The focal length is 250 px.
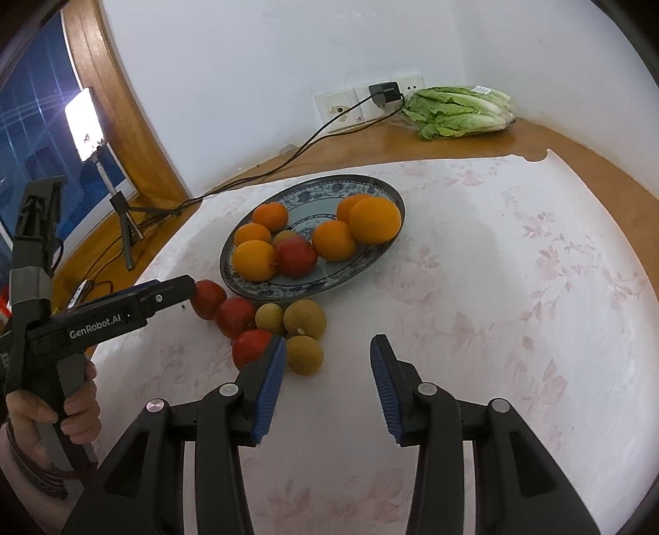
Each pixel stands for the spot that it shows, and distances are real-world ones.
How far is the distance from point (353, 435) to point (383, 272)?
116 mm

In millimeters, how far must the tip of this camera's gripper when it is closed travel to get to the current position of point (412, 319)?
57

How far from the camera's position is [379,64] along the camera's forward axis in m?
0.41

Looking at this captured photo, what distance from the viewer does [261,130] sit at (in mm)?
453

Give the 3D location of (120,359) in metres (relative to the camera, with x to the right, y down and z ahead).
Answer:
(-0.238, 0.095, 0.205)

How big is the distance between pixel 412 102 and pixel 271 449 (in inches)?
20.22

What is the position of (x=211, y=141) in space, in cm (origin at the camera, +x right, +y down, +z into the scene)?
(-24.5, -28.1, 43.3)

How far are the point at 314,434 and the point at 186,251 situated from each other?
0.29 m

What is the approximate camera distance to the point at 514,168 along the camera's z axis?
0.743 ft

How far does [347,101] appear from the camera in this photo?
450mm

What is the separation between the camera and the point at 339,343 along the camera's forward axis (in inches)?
6.19

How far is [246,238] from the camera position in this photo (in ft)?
0.71

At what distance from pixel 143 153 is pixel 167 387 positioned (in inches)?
18.59

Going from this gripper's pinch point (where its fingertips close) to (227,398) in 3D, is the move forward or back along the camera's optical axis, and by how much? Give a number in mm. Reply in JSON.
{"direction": "back", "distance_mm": 59}

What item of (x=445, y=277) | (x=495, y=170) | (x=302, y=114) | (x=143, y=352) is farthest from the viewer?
(x=302, y=114)

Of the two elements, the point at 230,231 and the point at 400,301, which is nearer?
the point at 400,301

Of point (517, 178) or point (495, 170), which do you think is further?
point (495, 170)

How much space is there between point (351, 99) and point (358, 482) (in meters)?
0.60

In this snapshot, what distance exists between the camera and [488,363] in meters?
0.12

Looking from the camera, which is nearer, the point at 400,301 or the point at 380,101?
the point at 400,301

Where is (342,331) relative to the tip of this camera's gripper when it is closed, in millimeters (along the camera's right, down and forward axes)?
(7, -1, 34)

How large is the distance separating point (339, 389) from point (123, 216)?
1.683 ft

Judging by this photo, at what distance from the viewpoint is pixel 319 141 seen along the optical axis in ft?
1.58

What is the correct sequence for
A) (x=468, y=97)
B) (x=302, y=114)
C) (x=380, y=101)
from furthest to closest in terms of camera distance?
(x=302, y=114)
(x=380, y=101)
(x=468, y=97)

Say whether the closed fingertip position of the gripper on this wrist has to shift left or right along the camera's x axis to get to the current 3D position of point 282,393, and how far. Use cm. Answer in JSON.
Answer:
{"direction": "left", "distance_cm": 3.0}

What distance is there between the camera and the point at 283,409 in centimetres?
13.6

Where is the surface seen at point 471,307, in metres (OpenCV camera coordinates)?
(0.090, 0.019, 0.143)
